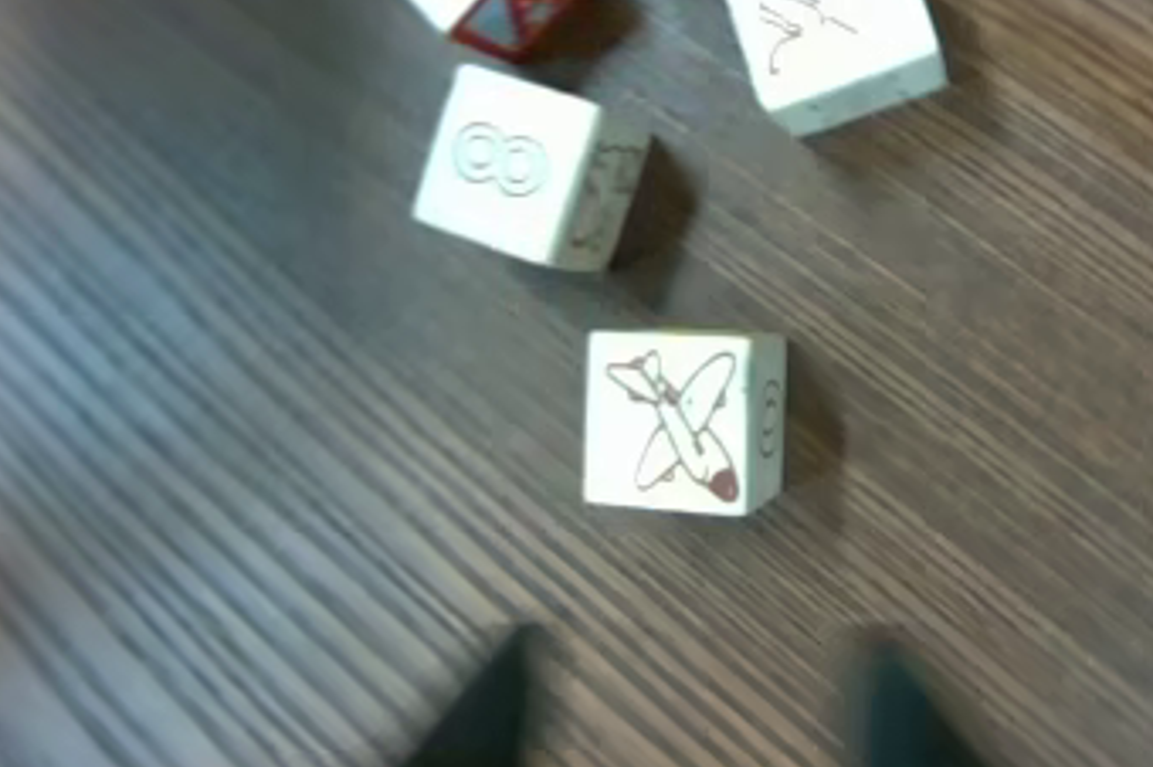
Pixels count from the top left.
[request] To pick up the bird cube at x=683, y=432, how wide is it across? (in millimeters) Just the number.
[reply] 35
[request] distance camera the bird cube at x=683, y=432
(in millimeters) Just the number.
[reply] 185
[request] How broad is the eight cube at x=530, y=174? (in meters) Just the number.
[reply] 0.038
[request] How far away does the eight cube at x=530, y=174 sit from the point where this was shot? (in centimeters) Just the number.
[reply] 19.3
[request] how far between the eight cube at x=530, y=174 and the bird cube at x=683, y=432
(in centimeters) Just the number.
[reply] 5.2
